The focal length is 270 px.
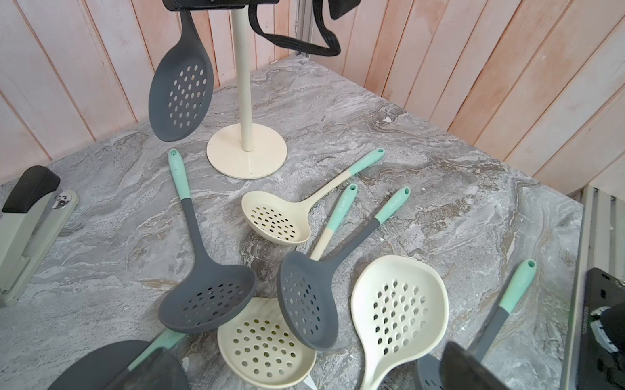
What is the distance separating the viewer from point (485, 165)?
547mm

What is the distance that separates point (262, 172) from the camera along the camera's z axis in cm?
44.7

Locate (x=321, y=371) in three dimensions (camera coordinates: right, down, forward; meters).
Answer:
(0.009, 0.178, 0.287)

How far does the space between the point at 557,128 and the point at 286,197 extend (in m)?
0.543

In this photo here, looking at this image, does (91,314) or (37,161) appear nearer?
(91,314)

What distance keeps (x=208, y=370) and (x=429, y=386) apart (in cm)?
21.6

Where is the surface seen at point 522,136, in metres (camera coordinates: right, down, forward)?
(0.437, -0.115, 0.579)

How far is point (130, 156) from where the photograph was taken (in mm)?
437

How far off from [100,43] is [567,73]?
781mm

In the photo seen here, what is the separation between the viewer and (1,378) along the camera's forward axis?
0.245 meters

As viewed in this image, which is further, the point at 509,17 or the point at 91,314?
the point at 509,17

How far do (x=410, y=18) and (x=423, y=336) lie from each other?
0.593 meters

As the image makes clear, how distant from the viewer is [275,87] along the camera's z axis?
62.2cm

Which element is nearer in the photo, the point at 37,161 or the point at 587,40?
the point at 37,161

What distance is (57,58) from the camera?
1.264 ft

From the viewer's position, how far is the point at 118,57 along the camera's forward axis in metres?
0.448

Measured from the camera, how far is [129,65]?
465mm

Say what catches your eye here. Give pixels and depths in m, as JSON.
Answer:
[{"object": "loose skimmers", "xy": [398, 274], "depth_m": 0.328}, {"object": "skimmer", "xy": [182, 94], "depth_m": 0.284}]
